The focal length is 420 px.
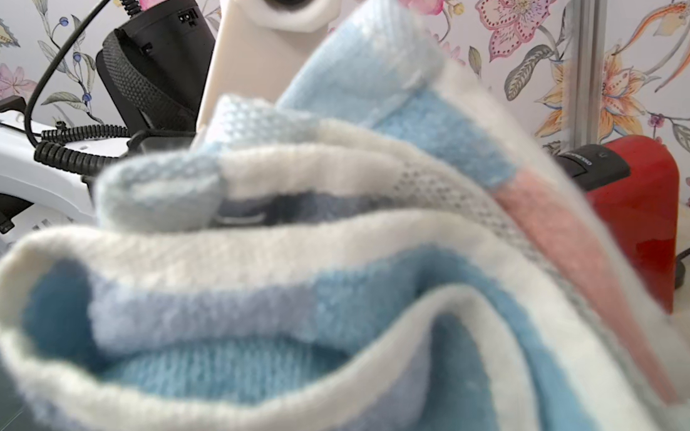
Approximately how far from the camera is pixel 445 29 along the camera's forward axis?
0.72 m

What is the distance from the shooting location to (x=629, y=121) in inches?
31.47

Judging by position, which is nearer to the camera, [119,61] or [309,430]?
[309,430]

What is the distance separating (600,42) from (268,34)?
82.3 centimetres

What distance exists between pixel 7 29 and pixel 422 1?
65.6cm

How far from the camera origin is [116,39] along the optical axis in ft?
0.62

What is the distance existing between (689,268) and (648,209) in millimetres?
195

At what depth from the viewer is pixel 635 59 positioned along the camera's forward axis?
744mm

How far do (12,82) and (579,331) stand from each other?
786mm

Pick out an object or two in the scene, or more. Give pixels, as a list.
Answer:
- cloth [347, 304]

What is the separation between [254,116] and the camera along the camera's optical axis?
0.06m

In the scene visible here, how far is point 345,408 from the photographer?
0.06 metres

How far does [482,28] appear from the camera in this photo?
0.74 m

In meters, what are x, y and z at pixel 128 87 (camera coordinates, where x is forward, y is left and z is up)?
(0.192, 0.108, 0.059)

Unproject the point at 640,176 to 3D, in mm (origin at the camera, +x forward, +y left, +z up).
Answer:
(486, -301, 41)

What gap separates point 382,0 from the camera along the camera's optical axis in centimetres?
7.2
